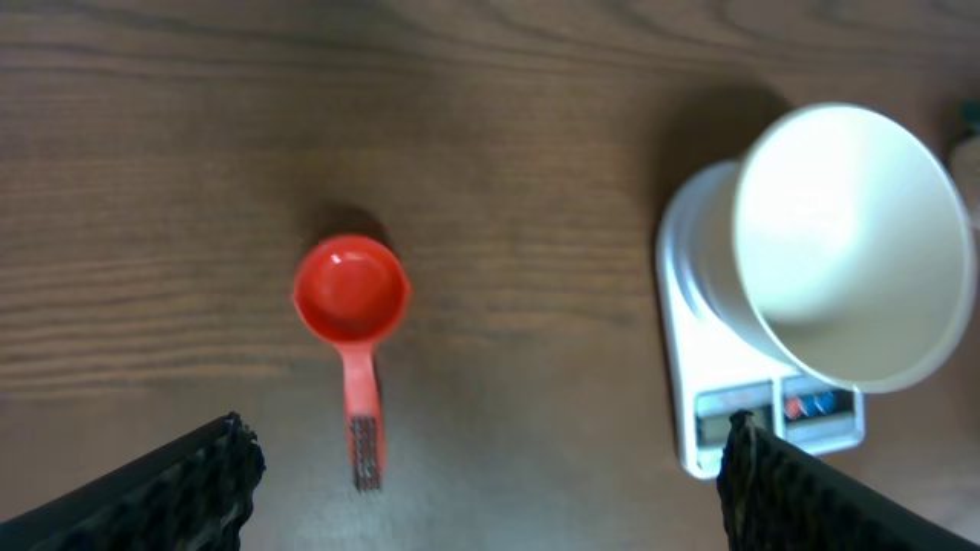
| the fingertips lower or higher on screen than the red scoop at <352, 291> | lower |
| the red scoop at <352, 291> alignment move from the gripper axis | left: 8.8 centimeters and down: 7.3 centimeters |
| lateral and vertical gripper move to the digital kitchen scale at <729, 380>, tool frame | right: 16.7 centimeters and down: 14.8 centimeters |
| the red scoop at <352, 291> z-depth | 31.1 centimeters |
